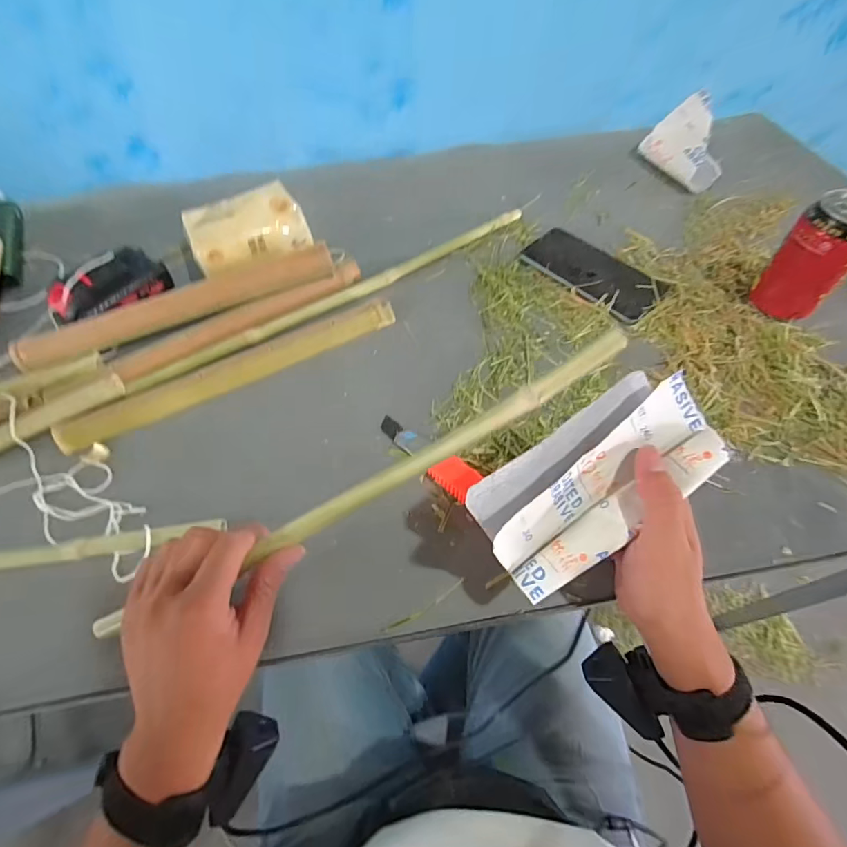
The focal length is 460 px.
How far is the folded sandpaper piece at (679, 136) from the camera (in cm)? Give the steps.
Opposite edges: (708, 94), (646, 161)
Real span across the view ≈ 12.2 cm
Span in pixels = √((708 - 646)² + (161 - 94)²) = 91 px
Distance = focal length · real span / span in pixels = 460 · 12.2 / 91 = 61.7 cm
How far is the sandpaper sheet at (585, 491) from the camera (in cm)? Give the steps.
Opposite edges: (495, 558), (699, 409)
Real span across the view ≈ 15.7 cm
Span in pixels = √((699 - 495)² + (558 - 409)²) = 253 px
Distance = focal length · real span / span in pixels = 460 · 15.7 / 253 = 28.5 cm
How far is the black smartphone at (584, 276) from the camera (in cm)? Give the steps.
Opposite edges: (536, 239), (652, 308)
Real span across the view ≈ 15.5 cm
Span in pixels = √((652 - 536)² + (308 - 239)²) = 135 px
Distance = focal length · real span / span in pixels = 460 · 15.5 / 135 = 52.8 cm
